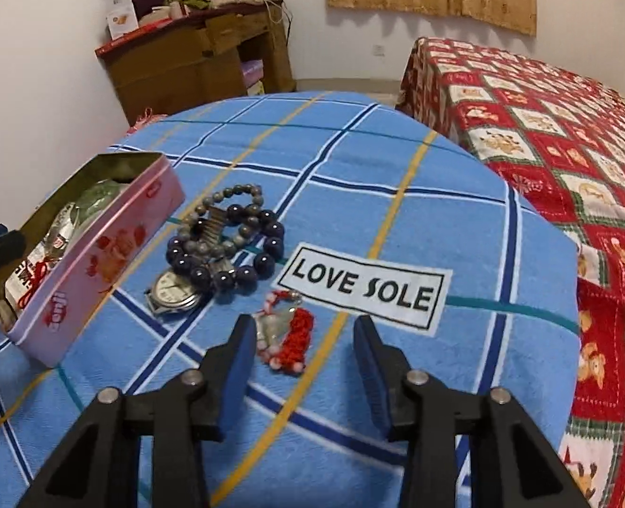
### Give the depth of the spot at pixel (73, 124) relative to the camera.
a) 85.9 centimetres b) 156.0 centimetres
a) 85.9 centimetres

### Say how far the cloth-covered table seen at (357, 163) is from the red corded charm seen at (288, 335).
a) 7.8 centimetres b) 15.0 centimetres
b) 15.0 centimetres

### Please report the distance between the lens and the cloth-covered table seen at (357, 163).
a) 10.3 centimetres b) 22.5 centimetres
b) 22.5 centimetres

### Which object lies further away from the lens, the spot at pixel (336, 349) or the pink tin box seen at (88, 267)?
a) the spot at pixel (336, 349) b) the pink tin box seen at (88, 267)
b) the pink tin box seen at (88, 267)

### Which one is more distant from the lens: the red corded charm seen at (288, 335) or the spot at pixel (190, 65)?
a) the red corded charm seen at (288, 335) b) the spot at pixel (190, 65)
b) the spot at pixel (190, 65)

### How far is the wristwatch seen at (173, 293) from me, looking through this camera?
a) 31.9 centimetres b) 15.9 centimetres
b) 15.9 centimetres

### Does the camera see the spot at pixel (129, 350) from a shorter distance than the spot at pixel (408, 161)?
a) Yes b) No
a) Yes

